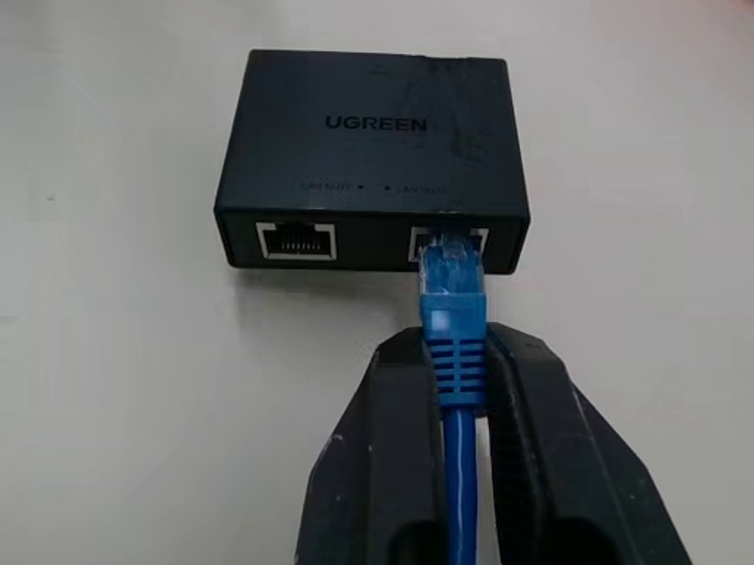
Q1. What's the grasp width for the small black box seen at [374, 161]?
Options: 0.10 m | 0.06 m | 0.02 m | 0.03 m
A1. 0.06 m

